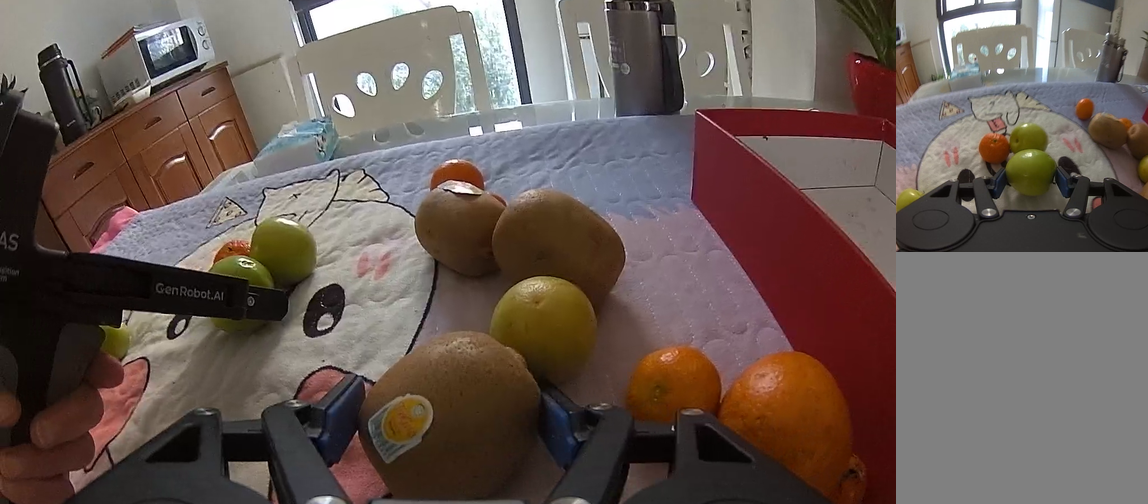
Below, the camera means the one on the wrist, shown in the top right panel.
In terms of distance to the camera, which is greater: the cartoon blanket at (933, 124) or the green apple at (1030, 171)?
cartoon blanket
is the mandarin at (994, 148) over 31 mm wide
Yes.
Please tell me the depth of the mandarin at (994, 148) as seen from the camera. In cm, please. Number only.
17.5
